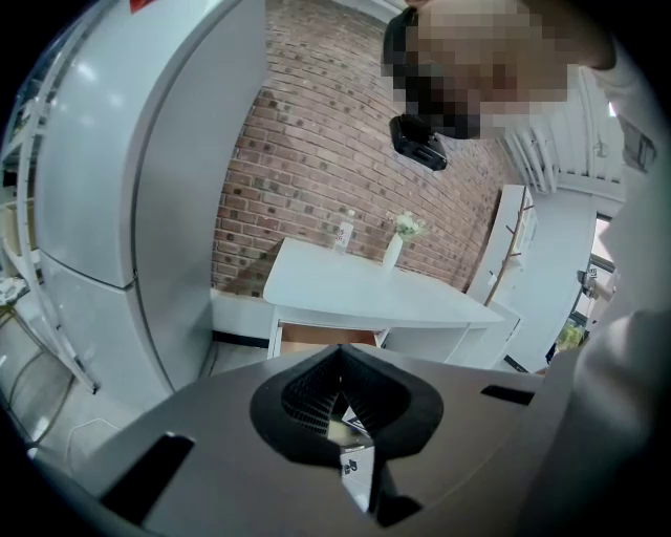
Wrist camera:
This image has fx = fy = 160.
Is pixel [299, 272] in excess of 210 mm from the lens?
Yes
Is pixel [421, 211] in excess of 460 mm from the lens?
Yes
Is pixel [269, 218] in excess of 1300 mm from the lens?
No
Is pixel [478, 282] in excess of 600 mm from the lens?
Yes
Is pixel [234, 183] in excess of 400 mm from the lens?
Yes
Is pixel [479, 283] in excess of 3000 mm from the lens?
No
